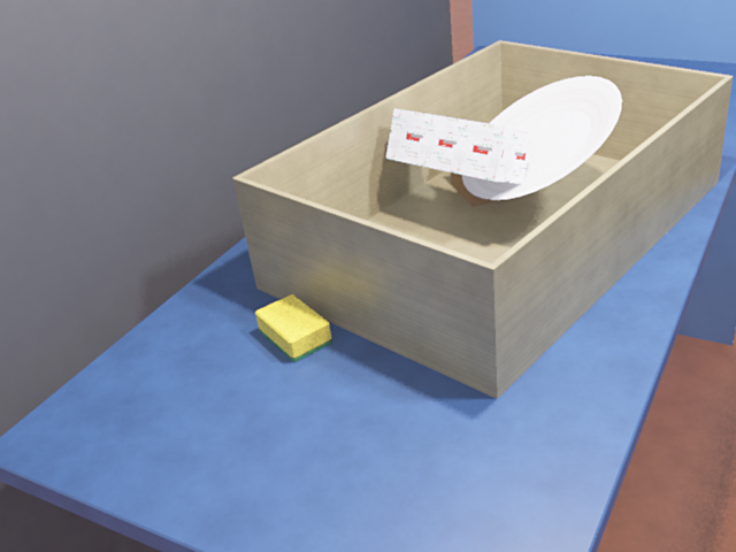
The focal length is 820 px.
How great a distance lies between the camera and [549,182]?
1068 mm

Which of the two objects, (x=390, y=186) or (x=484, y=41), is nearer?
(x=390, y=186)

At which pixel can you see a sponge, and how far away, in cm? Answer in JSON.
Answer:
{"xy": [293, 328], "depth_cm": 99.3}

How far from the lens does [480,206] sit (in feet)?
4.133

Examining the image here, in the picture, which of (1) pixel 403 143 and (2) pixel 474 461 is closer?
(2) pixel 474 461

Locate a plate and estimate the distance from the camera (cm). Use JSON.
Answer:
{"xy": [557, 132], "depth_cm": 116.8}

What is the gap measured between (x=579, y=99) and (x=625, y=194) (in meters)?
0.246

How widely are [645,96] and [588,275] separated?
422 mm

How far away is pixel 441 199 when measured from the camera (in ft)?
4.239

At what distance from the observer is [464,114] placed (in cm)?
137.1

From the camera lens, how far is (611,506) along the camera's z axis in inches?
30.60

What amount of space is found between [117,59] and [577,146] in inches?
24.60

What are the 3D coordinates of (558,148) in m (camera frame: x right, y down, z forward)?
(0.267, -0.178, 1.138)

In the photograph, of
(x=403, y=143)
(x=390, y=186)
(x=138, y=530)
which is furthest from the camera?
(x=390, y=186)

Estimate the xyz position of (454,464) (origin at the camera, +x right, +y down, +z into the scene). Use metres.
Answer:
(0.088, 0.190, 0.823)

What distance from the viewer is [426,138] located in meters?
1.148

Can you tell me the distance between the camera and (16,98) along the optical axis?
96.1 centimetres

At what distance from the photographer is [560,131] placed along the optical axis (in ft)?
3.821

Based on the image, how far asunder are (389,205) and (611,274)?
393mm

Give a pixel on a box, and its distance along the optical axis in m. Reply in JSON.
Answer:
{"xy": [460, 146], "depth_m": 1.110}
